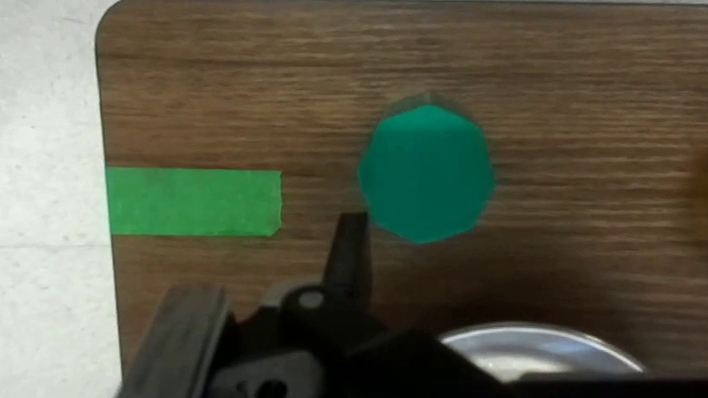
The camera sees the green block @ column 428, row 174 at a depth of 6.7 inches.
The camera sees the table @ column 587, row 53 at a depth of 8.0 inches.
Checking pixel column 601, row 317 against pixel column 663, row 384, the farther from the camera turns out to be pixel column 601, row 317.
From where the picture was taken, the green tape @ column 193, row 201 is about 9.2 inches away.
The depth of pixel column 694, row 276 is 8.6 inches.
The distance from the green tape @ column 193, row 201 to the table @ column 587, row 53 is 5.7 inches.
